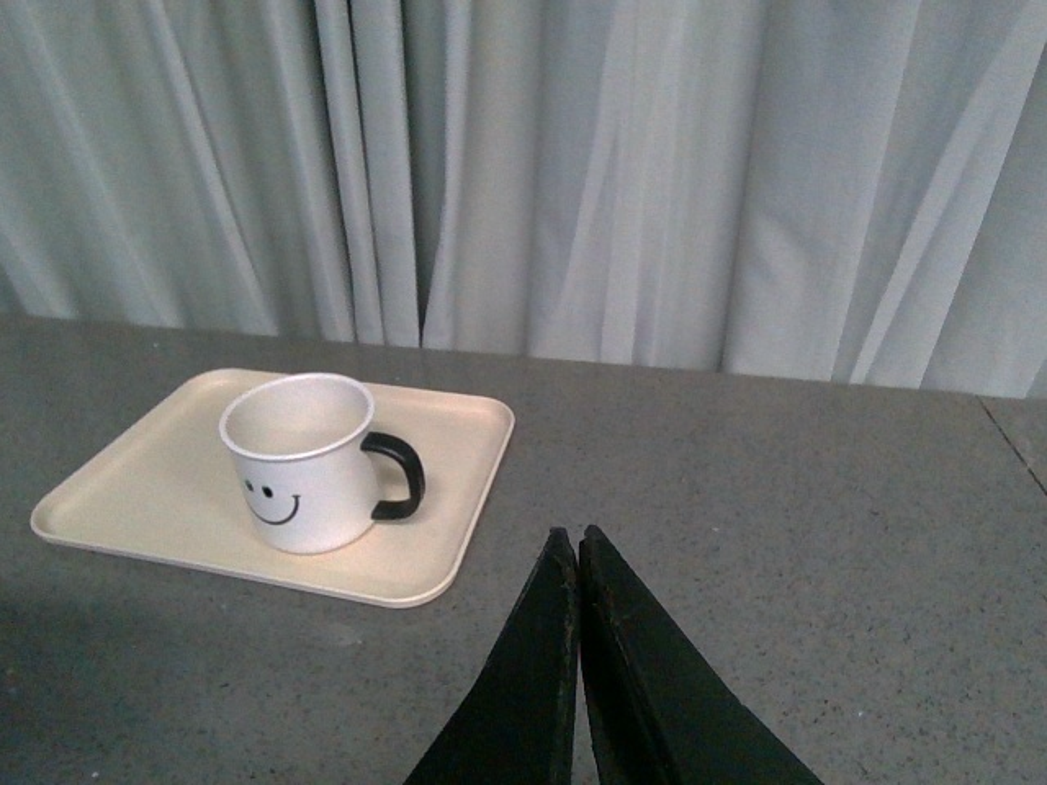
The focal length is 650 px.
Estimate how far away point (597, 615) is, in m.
0.081
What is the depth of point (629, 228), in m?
0.549
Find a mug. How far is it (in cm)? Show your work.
Pixel: (300, 437)
Edges: (293, 377), (355, 539)
Size in pixels = sqrt((355 - 293)**2 + (539 - 377)**2) = 173 px
Real size ~ 11.6 cm
Distance from the camera = focal length * real size / size in pixels = 650 * 11.6 / 173 = 43.6 cm
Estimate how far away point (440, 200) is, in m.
0.595
